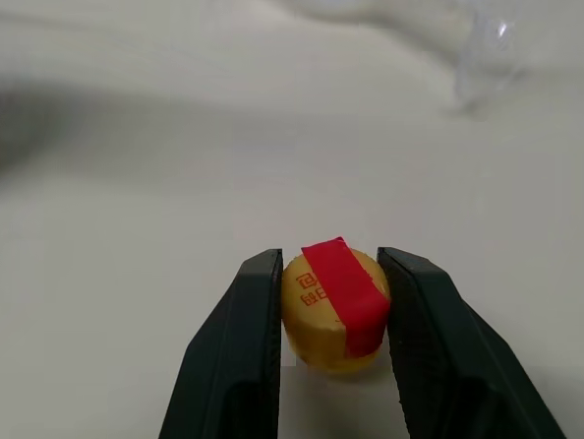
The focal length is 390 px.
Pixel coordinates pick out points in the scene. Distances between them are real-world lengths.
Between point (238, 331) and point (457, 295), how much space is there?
1.60 inches

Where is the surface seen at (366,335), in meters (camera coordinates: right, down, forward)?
(0.016, 0.024, 0.082)

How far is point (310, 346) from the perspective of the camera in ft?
0.28

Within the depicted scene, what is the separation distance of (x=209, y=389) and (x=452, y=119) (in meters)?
0.15

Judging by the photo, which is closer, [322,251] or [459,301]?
[459,301]

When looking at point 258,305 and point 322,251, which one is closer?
point 258,305

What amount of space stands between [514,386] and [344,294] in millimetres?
35

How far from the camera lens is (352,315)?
0.262 feet

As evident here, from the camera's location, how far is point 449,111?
0.553ft

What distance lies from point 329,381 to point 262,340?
0.093ft

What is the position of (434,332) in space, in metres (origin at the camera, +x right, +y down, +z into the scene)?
(0.024, 0.019, 0.066)

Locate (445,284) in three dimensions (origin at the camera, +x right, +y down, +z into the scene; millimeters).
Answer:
(30, 13, 75)

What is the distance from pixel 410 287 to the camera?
0.251 ft

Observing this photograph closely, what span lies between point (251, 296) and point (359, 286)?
0.03m

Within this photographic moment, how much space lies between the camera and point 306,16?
22.1 centimetres

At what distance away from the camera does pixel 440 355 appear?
0.207ft

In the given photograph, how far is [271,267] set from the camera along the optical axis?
84 mm

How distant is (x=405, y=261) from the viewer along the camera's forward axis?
0.09m

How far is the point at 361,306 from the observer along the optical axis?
8.1cm

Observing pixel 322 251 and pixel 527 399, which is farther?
pixel 322 251
